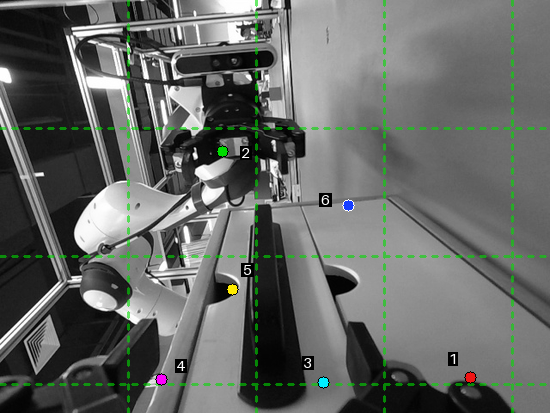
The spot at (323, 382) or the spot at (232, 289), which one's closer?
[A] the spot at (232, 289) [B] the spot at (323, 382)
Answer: B
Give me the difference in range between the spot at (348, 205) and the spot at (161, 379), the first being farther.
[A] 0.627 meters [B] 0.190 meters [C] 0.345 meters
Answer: B
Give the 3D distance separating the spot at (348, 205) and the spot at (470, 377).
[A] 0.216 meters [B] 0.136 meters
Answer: A
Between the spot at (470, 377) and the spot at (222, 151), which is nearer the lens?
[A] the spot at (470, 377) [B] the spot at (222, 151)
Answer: A
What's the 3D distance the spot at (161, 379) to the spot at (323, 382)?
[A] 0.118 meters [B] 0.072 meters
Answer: B
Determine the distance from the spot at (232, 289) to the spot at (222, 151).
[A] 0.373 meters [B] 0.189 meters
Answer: B
